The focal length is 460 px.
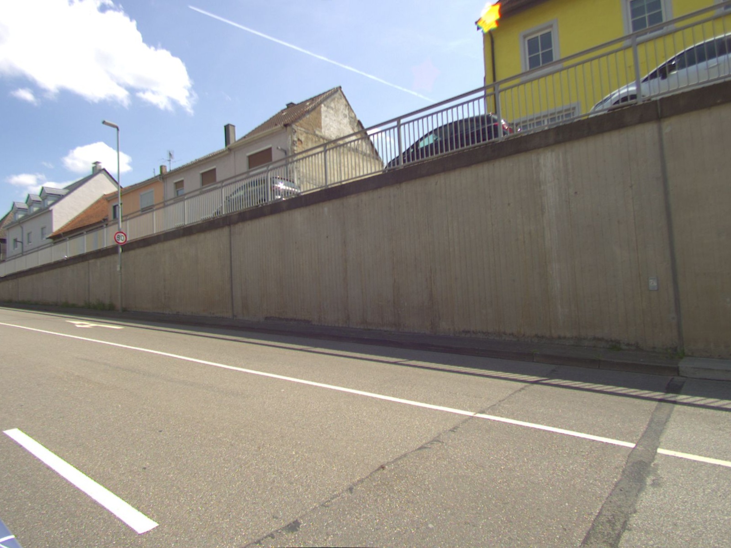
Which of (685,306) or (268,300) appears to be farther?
(268,300)

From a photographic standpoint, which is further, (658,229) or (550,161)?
(550,161)

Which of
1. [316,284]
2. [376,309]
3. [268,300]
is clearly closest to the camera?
[376,309]

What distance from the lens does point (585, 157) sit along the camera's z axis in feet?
28.6

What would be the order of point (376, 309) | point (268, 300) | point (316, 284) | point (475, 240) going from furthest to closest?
point (268, 300)
point (316, 284)
point (376, 309)
point (475, 240)

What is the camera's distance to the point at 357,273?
11.8 m

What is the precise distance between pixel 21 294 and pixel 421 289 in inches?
1193

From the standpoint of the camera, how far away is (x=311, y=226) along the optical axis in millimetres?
12850

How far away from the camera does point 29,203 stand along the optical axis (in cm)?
4691

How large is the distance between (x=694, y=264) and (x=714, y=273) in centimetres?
28

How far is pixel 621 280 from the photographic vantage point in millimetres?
8374

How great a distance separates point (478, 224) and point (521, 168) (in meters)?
1.36

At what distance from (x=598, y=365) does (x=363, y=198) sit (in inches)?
257

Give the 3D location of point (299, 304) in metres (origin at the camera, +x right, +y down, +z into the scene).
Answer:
(-1.94, 0.85, 13.11)

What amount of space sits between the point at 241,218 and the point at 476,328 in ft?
27.6

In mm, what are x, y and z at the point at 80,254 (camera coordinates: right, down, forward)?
(-15116, -999, 23073)

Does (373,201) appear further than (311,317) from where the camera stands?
No

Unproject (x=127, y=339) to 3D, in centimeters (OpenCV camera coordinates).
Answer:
(-667, 178, 1228)

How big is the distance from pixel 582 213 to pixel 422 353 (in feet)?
12.9

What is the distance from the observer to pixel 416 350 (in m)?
9.53

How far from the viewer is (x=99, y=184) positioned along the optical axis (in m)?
47.1

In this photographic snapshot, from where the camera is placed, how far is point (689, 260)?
25.6ft

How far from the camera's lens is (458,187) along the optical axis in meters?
10.2
